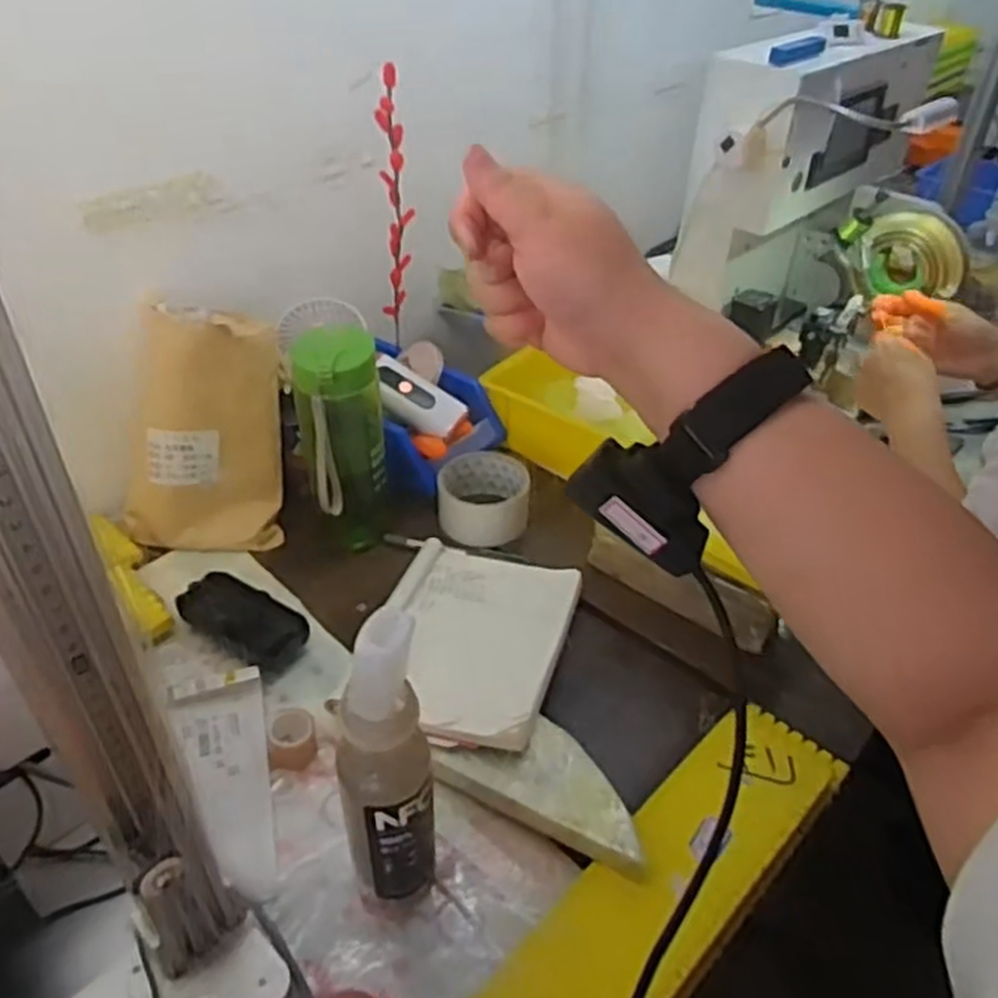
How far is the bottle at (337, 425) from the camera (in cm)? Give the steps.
Edges: (328, 326), (352, 550)
True size ≈ 19.1 cm
Size in pixels = sqrt((352 - 328)^2 + (550 - 326)^2) = 225 px
Focal length ≈ 830 px
Distance = focal length * true size / size in pixels = 830 * 19.1 / 225 = 70.5 cm
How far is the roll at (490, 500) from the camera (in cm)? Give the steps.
Edges: (482, 450), (482, 549)
True size ≈ 9.3 cm
Size in pixels = 549 - 450 = 99 px
Distance = focal length * true size / size in pixels = 830 * 9.3 / 99 = 78.0 cm
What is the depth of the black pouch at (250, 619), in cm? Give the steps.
Edges: (188, 585), (300, 656)
True size ≈ 10.7 cm
Size in pixels = sqrt((300 - 188)^2 + (656 - 585)^2) = 133 px
Distance = focal length * true size / size in pixels = 830 * 10.7 / 133 = 66.8 cm
